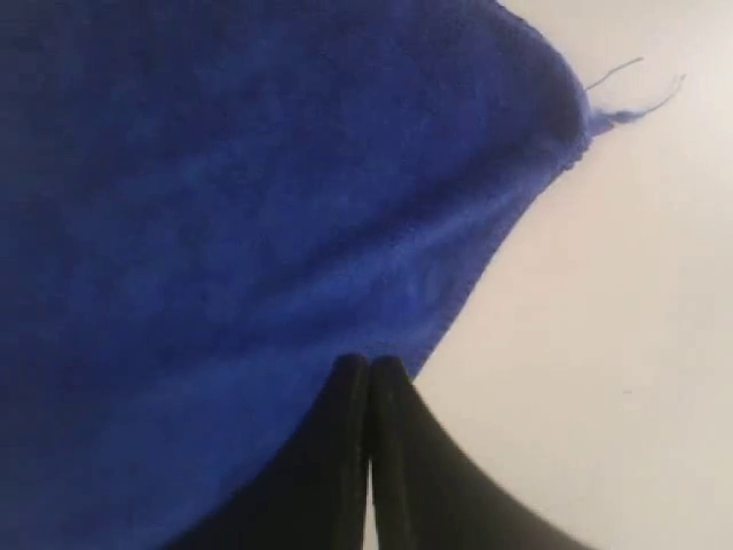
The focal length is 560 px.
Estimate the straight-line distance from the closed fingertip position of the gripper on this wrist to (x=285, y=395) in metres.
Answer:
0.12

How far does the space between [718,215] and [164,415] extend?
9.48 inches

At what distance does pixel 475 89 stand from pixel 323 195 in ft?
0.24

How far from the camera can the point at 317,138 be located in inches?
8.61

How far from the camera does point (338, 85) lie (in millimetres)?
218

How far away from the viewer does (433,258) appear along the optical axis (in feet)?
0.75

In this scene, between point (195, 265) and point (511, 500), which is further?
point (195, 265)

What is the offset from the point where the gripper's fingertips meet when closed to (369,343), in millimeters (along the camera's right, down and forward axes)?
(0, 4, 109)

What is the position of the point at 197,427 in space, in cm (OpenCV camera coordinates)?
(-6.6, 7.0, 22.4)

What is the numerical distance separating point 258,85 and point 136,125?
0.155ft

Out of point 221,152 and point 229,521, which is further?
point 221,152

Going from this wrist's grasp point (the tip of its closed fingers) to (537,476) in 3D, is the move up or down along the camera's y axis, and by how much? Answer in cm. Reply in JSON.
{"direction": "down", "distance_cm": 6.3}

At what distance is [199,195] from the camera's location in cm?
21.7

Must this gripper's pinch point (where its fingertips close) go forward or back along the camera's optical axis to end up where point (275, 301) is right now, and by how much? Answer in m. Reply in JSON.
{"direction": "forward", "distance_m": 0.100}

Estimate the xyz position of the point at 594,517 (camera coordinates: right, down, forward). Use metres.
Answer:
(0.099, 0.116, 0.247)

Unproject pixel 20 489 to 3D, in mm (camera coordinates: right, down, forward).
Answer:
(-135, 94, 223)

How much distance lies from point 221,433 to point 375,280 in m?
0.09

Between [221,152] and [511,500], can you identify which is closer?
[511,500]

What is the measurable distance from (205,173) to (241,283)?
4.4cm

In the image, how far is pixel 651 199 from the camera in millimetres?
237

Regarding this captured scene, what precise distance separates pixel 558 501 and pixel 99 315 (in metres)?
0.20

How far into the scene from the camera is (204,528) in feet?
0.20

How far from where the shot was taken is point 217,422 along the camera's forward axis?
225 mm

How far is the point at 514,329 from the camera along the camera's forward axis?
0.24 metres

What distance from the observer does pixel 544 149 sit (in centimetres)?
22.7
